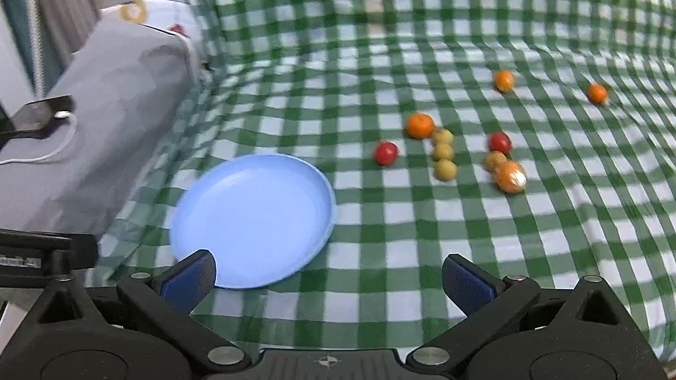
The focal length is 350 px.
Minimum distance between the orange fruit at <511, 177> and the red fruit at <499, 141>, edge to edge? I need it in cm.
~4.3 centimeters.
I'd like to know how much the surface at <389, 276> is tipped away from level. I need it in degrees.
~0°.
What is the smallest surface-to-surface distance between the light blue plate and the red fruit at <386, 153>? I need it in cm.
~7.7 centimeters.
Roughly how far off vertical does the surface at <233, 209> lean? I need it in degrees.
~86°.
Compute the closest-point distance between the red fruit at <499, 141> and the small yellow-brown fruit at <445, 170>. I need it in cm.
~7.2 centimeters.
